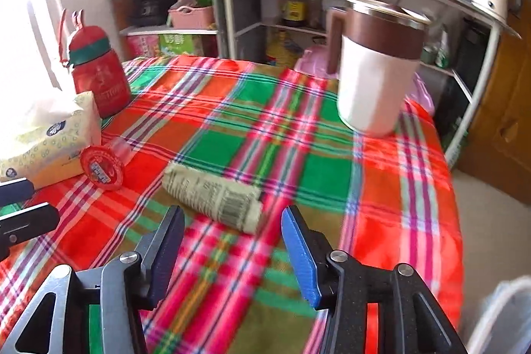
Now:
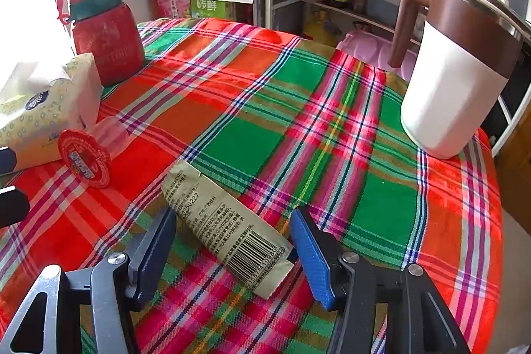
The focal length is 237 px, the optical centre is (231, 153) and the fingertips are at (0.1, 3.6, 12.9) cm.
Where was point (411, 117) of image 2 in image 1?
[345, 110]
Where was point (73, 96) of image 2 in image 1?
[86, 124]
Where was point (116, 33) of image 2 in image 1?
[108, 74]
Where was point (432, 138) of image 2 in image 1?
[362, 122]
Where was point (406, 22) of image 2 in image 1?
[335, 37]
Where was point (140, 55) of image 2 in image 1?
[127, 91]
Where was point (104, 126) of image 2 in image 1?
[113, 144]
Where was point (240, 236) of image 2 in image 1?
[223, 196]
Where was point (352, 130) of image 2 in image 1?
[296, 127]
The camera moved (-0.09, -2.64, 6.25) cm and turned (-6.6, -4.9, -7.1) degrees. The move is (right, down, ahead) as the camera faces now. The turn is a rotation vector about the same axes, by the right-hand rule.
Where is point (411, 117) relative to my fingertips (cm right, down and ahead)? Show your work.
In image 1: (345, 110)
Lens distortion: too large to triangulate
Depth by eye ≈ 15.3 cm
Right of the camera ≈ 15.1 cm
Down from the camera ≈ -3.0 cm
Offset = (right, down, depth) − fingertips = (15.1, -3.0, 15.3) − (0.1, 3.6, 12.9) = (15.0, -6.6, 2.4) cm
If I closed now, would that point be between the fingertips? no
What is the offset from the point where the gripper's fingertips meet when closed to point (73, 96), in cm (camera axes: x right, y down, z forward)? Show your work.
In image 1: (86, 124)
Lens distortion: too large to triangulate
Depth by eye ≈ 14.8 cm
Right of the camera ≈ -12.1 cm
Down from the camera ≈ -4.3 cm
Offset = (right, down, depth) − fingertips = (-12.1, -4.3, 14.8) − (0.1, 3.6, 12.9) = (-12.2, -7.9, 1.9) cm
If I closed now, would that point be between the fingertips? no
